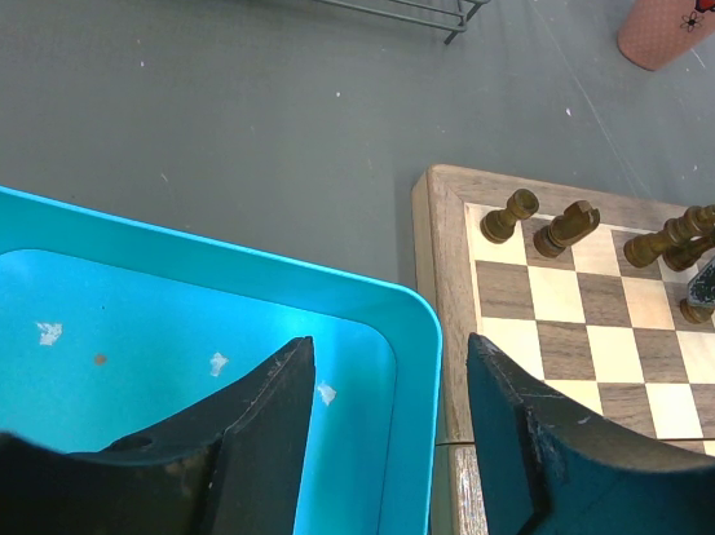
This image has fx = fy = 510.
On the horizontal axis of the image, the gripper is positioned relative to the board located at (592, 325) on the left.
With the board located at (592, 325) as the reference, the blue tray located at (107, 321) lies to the left in the picture.
